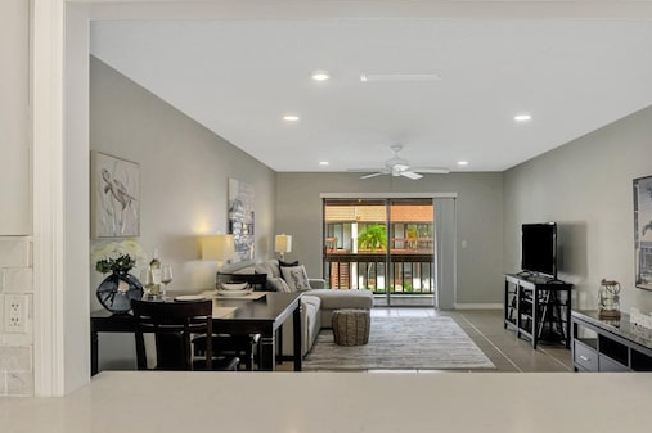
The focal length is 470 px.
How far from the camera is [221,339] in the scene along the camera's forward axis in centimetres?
352

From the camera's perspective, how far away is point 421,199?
8.56 m

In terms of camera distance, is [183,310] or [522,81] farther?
[522,81]

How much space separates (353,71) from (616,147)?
2919 millimetres

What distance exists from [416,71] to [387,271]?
589 centimetres

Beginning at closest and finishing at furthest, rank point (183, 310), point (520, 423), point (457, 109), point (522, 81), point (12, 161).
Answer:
point (520, 423)
point (12, 161)
point (183, 310)
point (522, 81)
point (457, 109)

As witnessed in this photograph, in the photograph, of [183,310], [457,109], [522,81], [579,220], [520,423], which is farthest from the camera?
[579,220]

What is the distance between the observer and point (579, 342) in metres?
3.88

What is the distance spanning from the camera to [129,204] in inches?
134

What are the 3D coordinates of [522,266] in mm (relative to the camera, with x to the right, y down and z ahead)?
(2847, 724, 6631)

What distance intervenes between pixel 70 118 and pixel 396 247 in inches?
302

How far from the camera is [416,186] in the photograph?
8492mm

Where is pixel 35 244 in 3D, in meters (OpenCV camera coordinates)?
(-0.74, 0.07, 1.26)

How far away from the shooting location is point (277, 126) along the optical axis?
4853 millimetres

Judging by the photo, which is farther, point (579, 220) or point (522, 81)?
point (579, 220)

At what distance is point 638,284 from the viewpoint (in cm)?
388

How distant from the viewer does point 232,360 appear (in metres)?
3.08

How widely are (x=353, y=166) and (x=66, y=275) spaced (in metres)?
6.58

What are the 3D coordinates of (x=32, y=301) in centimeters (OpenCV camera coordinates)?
(-75, 22, 127)

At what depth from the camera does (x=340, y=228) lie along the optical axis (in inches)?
346

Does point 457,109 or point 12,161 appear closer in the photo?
point 12,161

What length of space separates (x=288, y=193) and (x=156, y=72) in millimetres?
5456

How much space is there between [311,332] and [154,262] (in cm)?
269
